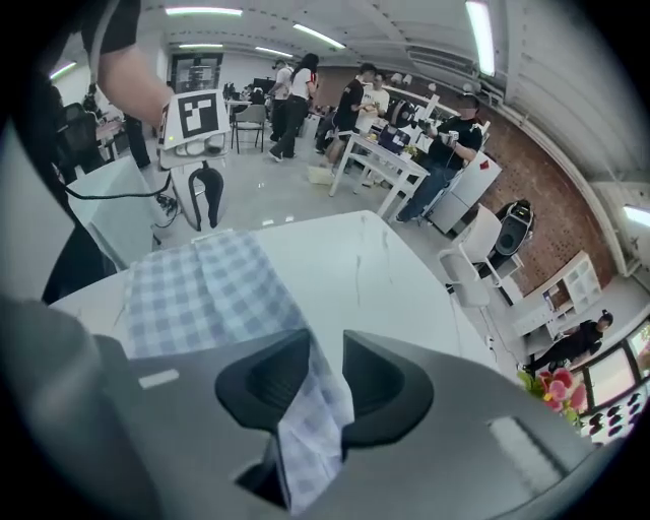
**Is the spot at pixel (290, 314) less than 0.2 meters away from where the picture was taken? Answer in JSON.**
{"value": true}

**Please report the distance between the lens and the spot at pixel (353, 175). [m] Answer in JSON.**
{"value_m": 2.70}

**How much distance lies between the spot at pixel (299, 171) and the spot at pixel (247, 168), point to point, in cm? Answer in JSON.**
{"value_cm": 76}

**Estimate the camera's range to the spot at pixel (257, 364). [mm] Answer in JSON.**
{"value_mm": 66}

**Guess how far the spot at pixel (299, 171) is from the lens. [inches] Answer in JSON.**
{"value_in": 84}

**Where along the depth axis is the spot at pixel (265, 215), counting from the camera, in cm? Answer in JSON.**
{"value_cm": 134}

